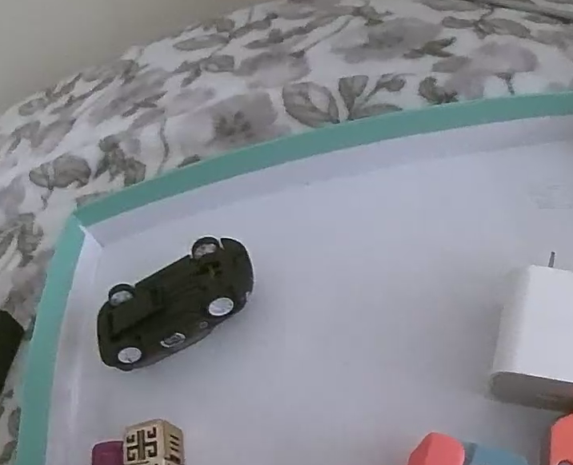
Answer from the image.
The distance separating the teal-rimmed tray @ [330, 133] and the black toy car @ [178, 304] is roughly 10.2 cm.
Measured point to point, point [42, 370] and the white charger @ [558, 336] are 21.1 cm apart.
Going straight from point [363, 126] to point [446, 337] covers 10.5 cm.
